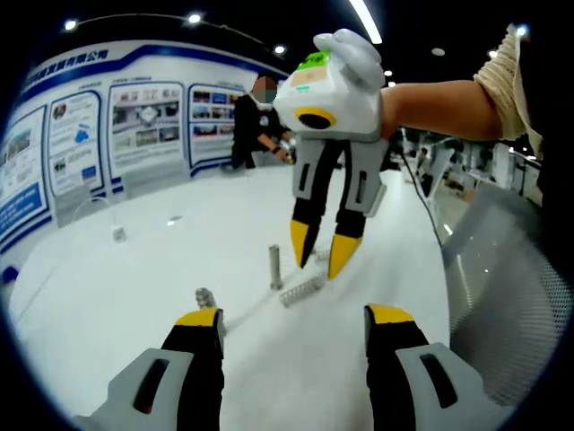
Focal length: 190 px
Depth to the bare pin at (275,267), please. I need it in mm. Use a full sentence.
The camera sees the bare pin at (275,267) at a depth of 207 millimeters.
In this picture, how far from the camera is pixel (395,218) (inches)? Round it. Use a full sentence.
Pixel (395,218) sits 17 inches from the camera.
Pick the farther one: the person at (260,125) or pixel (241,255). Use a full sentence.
Of the two, the person at (260,125) and pixel (241,255), the farther is the person at (260,125).
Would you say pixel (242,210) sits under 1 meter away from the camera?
yes
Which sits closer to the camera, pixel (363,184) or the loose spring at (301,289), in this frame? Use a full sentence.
Between pixel (363,184) and the loose spring at (301,289), the one closer to the camera is pixel (363,184).
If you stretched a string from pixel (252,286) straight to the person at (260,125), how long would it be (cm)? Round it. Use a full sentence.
The real-world distance between pixel (252,286) and the person at (260,125) is approximately 131 centimeters.
